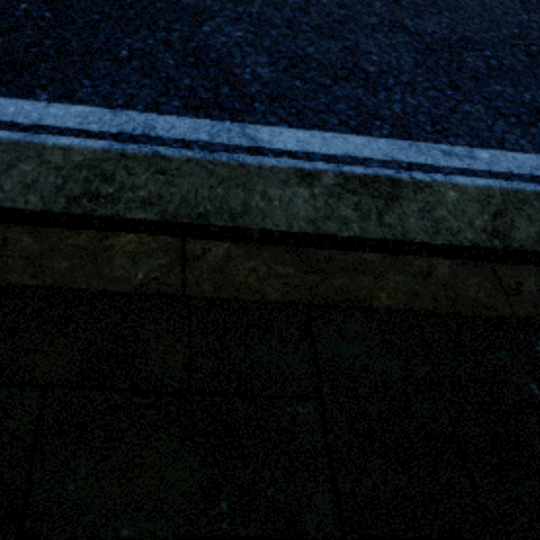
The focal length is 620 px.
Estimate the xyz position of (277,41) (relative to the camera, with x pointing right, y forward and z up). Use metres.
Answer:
(0.04, 3.64, 1.40)

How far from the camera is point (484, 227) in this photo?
2.83m

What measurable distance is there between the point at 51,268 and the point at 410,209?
5.08 ft

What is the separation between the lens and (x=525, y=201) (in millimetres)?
2996

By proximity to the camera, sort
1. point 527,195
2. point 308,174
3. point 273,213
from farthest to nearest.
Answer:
point 527,195, point 308,174, point 273,213

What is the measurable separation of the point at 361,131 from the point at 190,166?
97cm

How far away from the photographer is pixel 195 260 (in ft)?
7.51

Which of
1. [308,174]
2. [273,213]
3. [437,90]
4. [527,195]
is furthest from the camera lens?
[437,90]

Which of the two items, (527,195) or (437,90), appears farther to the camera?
(437,90)

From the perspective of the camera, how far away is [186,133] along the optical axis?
2.83 meters

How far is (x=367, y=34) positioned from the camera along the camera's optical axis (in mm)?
3952

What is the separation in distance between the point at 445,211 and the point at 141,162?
1.37m

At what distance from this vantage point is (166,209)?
2.51 metres

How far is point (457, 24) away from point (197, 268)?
316cm

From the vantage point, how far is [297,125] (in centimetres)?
306

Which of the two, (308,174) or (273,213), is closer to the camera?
(273,213)

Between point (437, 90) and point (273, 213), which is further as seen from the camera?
point (437, 90)

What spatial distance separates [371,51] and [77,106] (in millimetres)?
1924

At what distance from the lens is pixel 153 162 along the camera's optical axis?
264 centimetres

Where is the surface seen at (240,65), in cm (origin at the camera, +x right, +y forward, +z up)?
(-17, 336, 116)

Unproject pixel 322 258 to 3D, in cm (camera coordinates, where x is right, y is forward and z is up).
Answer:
(20, 243, 6)

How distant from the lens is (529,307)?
8.16 ft

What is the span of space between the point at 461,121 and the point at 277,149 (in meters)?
1.16
